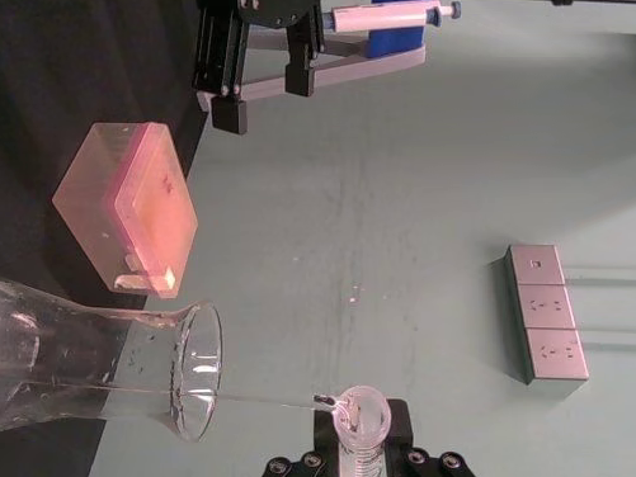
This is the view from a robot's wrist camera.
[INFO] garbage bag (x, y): Can't see any garbage bag.
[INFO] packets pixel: Not in the image.
[INFO] depth of point (570, 444): 726 millimetres.
